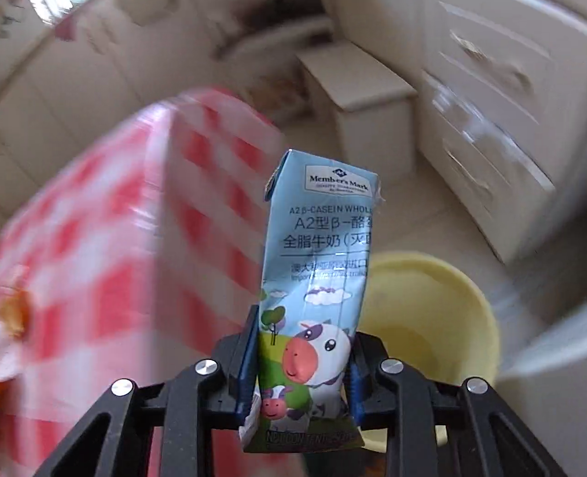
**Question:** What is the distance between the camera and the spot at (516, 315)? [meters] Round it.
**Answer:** 0.44 meters

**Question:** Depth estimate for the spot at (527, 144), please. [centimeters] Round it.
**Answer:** 28 centimeters

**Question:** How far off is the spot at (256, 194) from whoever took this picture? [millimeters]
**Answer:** 493 millimeters

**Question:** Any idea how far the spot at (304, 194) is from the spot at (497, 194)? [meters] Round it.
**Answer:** 0.46 meters

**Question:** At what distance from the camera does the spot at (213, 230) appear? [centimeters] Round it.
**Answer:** 32 centimeters

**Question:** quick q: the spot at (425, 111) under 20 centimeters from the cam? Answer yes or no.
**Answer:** No

